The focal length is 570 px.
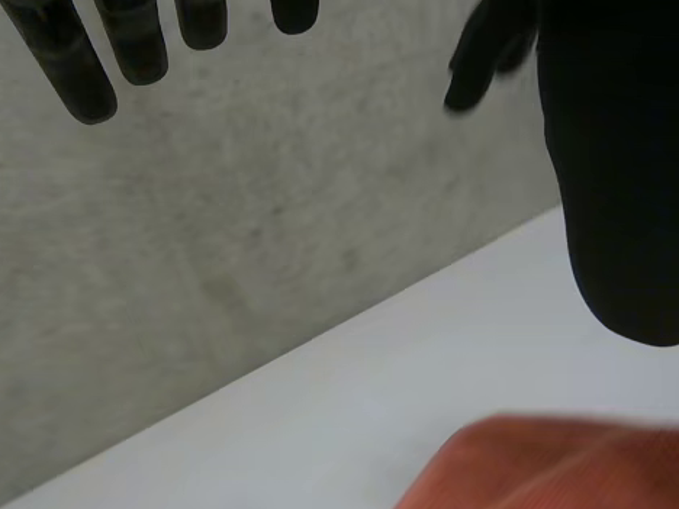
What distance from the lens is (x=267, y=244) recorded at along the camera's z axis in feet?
2.314

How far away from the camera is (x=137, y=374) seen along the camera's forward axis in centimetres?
62.4

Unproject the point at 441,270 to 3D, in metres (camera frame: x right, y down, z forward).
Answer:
(0.147, 0.023, 0.831)

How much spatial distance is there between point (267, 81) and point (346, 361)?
358 millimetres

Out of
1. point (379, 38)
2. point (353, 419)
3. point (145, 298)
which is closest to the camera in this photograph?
point (353, 419)

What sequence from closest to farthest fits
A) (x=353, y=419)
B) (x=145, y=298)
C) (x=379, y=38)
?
(x=353, y=419), (x=145, y=298), (x=379, y=38)

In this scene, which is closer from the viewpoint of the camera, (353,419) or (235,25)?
(353,419)

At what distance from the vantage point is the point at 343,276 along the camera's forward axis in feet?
2.492

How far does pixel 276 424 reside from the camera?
1.702 feet

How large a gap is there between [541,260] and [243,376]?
39.2 centimetres

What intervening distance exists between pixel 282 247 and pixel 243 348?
0.440 ft

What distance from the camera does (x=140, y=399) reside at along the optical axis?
2.052ft

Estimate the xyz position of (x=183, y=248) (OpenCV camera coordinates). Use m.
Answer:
(-0.181, -0.007, 0.652)

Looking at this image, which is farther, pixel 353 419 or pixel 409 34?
pixel 409 34

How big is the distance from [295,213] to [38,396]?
14.05 inches

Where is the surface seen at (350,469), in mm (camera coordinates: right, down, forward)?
(7, 154, 409)

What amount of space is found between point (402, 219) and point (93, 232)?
1.350 ft

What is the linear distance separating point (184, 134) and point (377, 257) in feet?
0.999

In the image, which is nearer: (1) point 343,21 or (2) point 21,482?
(2) point 21,482

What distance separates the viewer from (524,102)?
93.6 centimetres

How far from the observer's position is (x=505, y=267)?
73.5 centimetres

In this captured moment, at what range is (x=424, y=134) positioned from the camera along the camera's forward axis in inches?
32.73

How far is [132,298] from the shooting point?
2.043ft
